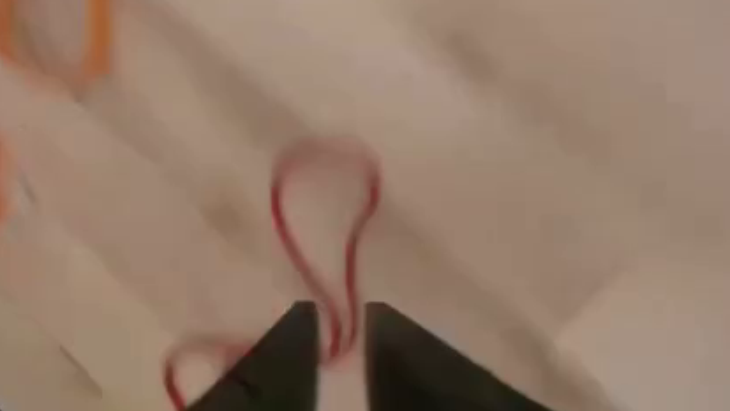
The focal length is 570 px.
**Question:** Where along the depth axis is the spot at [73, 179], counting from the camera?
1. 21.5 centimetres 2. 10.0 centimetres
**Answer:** 1. 21.5 centimetres

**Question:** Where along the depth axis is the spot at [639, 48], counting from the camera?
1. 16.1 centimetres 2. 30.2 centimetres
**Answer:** 1. 16.1 centimetres

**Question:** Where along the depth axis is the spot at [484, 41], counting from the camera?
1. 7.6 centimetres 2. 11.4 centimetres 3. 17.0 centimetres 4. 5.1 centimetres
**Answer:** 3. 17.0 centimetres

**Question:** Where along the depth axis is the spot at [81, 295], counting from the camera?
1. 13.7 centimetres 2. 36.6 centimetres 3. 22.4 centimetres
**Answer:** 3. 22.4 centimetres

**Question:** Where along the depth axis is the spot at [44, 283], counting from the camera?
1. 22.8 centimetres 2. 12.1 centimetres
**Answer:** 1. 22.8 centimetres

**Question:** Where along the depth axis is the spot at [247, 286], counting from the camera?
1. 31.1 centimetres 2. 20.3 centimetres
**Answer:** 2. 20.3 centimetres

